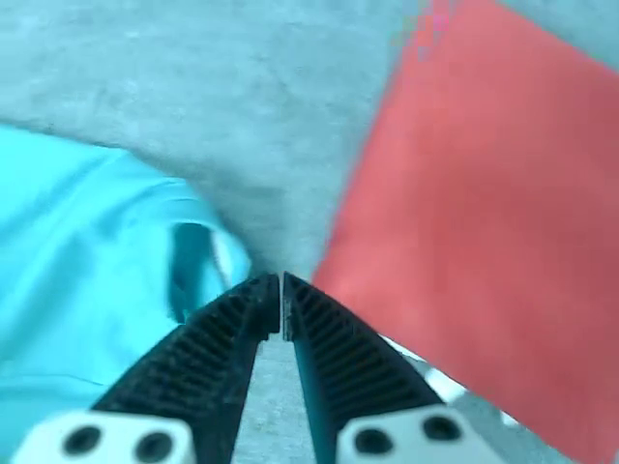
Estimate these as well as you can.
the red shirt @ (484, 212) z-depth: 18.4 centimetres
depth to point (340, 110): 20.9 centimetres
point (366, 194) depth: 19.1 centimetres
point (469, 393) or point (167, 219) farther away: Point (469, 393)
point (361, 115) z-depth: 20.9 centimetres
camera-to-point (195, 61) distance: 20.3 centimetres
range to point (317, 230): 22.4 centimetres
